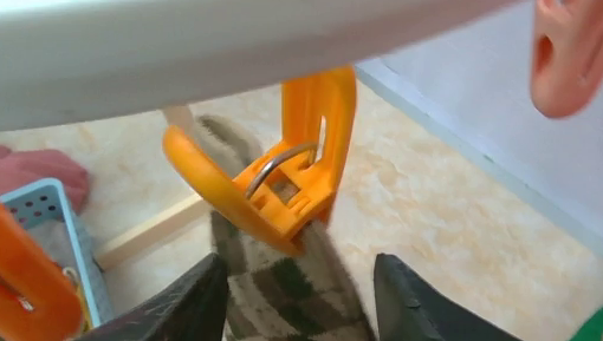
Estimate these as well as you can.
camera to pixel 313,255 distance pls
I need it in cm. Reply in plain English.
I'd estimate 12.5 cm.
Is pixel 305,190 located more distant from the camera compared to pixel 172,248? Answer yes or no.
no
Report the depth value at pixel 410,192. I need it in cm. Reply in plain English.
Roughly 54.6 cm from the viewpoint.
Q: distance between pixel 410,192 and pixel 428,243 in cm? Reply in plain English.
About 6.6 cm, straight-line.
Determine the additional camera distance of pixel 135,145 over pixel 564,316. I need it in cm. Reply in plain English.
Pixel 135,145 is farther by 20.9 cm.
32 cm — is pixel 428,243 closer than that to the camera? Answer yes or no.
no
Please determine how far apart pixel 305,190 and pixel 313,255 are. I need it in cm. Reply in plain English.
roughly 1.6 cm
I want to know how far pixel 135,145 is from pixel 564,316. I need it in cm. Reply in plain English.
I'd say 51.3 cm.
